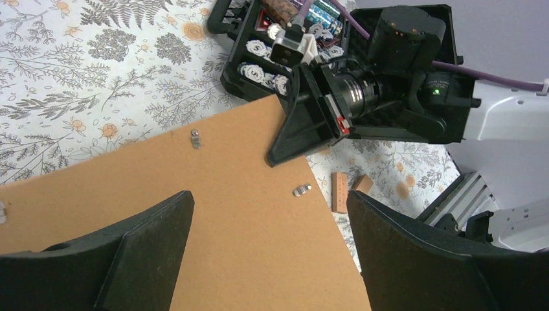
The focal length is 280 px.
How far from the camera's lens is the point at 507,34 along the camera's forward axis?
612 millimetres

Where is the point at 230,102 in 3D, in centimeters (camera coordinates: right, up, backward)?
(-8.0, 9.8, -48.7)

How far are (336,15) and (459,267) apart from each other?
641mm

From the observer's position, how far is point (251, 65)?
18.82 inches

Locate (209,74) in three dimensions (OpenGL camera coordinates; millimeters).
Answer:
(-116, 146, -486)

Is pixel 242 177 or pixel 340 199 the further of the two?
pixel 340 199

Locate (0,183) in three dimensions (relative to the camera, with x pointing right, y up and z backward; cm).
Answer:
(-31.5, -2.8, -31.5)

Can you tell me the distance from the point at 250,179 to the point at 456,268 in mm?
251

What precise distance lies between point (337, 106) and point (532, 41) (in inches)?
23.09

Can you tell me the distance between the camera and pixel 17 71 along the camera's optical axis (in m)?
0.357

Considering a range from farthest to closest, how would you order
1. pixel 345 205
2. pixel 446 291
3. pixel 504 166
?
pixel 504 166 > pixel 345 205 > pixel 446 291

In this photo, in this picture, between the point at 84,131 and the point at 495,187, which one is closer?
the point at 84,131

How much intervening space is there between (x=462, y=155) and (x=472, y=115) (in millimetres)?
566

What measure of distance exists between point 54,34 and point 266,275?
1.436ft

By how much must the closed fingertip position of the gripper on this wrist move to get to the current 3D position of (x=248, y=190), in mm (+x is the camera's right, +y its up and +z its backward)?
(-27, -15, -150)

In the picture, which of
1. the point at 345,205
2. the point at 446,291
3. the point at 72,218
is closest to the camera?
the point at 446,291

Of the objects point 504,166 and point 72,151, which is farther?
point 504,166

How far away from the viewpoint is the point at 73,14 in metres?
0.411

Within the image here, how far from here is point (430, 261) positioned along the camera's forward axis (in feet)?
0.235

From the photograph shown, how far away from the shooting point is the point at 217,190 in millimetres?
293

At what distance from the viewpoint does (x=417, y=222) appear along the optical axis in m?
0.096

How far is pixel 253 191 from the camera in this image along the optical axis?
0.985 feet

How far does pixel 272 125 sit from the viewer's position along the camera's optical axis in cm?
32.4

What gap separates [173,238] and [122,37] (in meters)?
0.438

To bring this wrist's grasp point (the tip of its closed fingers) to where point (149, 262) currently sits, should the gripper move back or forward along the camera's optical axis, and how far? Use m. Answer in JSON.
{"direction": "back", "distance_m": 0.053}

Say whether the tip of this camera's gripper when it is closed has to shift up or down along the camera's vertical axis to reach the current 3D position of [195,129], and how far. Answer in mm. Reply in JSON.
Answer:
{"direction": "up", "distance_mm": 50}

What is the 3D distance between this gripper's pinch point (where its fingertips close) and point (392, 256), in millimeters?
70
